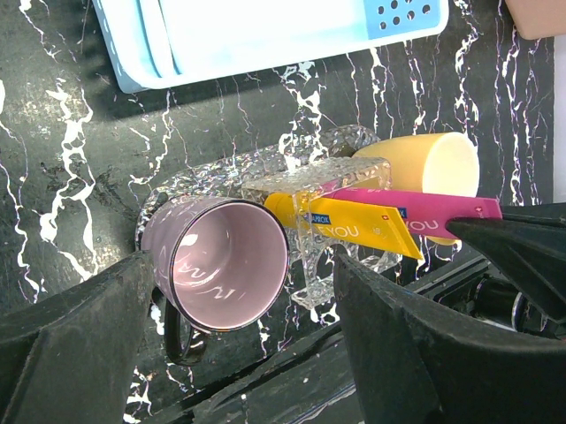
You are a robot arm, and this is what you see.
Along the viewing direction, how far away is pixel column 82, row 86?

Approximately 265 millimeters.

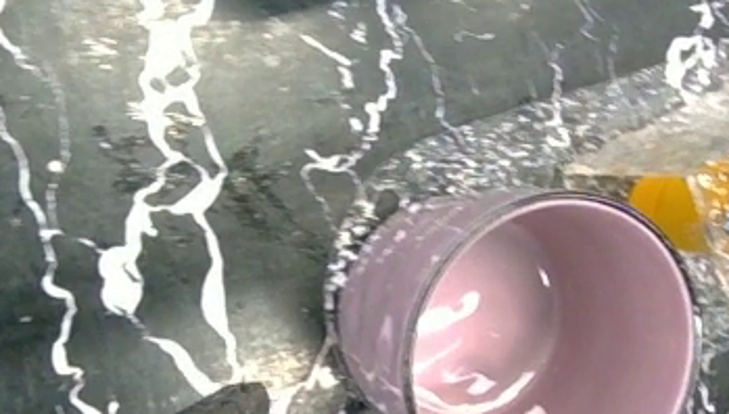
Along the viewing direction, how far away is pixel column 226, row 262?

Approximately 301 millimeters.

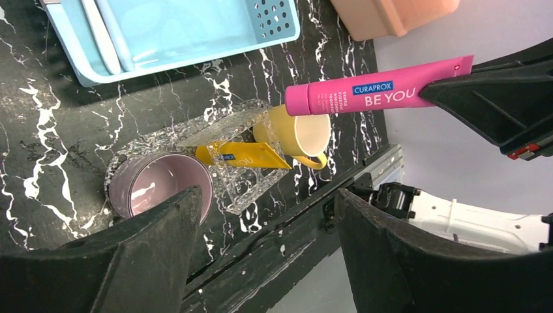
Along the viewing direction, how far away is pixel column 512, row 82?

Approximately 200 millimeters.

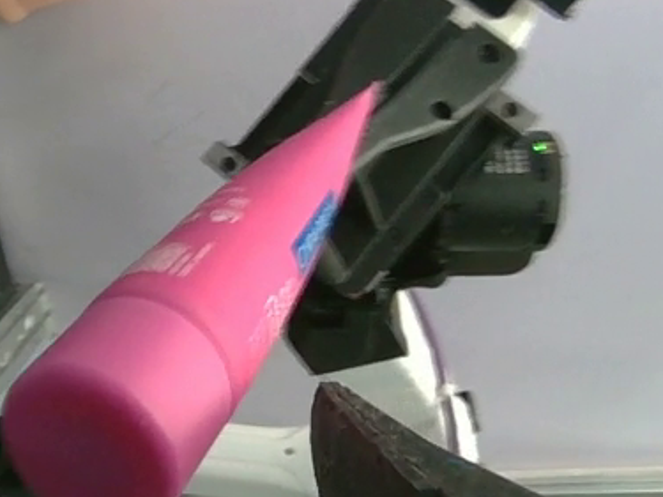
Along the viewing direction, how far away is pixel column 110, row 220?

Approximately 823 millimeters.

